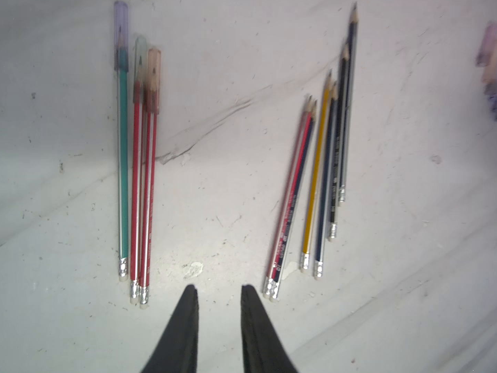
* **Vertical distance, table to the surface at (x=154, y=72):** 0 millimetres.
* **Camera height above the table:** 204 millimetres.
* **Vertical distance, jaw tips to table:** 116 millimetres.
